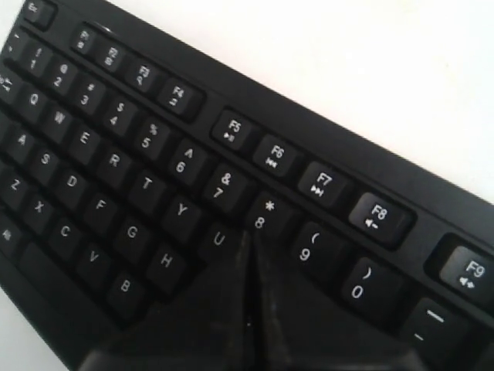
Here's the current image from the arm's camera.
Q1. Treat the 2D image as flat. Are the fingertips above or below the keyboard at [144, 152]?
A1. In the 2D image, the fingertips are below the keyboard at [144, 152].

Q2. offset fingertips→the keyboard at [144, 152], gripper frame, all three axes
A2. To get to the keyboard: 0.042 m to the left, 0.027 m up and 0.045 m forward.

